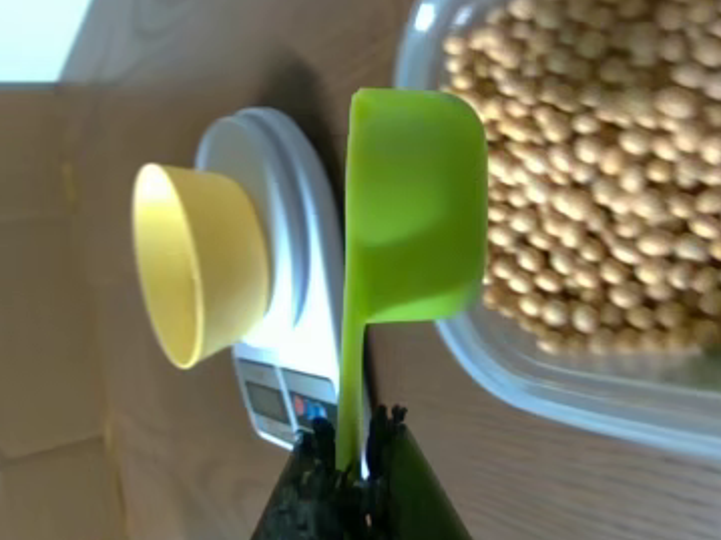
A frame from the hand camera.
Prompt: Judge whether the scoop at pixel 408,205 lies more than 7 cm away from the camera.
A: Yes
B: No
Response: A

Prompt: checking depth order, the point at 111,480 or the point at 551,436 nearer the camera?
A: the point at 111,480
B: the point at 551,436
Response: B

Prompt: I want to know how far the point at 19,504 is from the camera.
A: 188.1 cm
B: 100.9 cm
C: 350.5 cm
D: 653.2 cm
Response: B

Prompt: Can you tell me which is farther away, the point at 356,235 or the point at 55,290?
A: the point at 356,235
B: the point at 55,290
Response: B

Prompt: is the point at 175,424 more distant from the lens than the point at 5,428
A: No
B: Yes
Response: A

